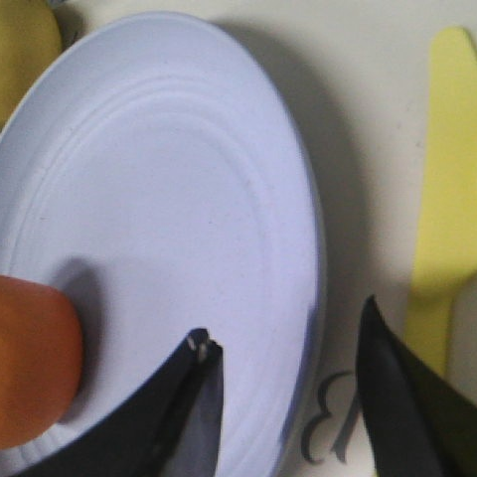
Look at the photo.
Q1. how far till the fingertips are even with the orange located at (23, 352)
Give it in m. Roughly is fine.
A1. Approx. 0.06m

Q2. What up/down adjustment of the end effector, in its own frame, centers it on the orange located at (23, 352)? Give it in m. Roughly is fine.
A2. 0.04m down

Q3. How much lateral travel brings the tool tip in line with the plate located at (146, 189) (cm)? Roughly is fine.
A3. 6cm to the left

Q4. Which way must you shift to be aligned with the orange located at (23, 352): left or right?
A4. Left

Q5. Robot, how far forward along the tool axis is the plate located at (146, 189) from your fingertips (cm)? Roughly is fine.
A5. Approx. 12cm

